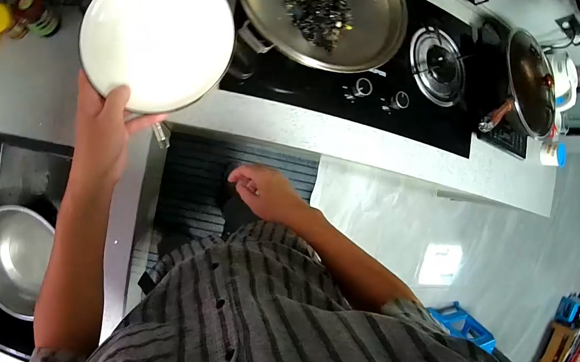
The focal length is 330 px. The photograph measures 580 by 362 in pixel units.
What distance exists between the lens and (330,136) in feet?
2.364

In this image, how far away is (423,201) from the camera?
1.774 metres

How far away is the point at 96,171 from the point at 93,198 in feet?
0.099

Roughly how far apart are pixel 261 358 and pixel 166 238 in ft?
3.934

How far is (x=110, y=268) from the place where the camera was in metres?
0.591

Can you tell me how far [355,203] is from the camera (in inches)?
64.69

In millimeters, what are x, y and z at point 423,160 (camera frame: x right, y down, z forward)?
(366, -52, 827)

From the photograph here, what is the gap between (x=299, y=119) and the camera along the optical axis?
2.268ft

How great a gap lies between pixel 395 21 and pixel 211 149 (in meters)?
1.023

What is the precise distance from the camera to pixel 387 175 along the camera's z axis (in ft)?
5.444

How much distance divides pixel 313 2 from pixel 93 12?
0.461m

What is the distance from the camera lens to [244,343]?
0.870 ft

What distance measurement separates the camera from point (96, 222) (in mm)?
303

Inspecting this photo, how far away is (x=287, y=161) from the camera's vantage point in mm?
1513

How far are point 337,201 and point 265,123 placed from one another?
3.302ft

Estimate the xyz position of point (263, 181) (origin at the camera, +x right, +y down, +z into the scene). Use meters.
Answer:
(-0.043, 0.000, 0.517)

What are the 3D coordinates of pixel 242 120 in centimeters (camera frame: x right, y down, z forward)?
(-9.6, -12.4, 66.0)
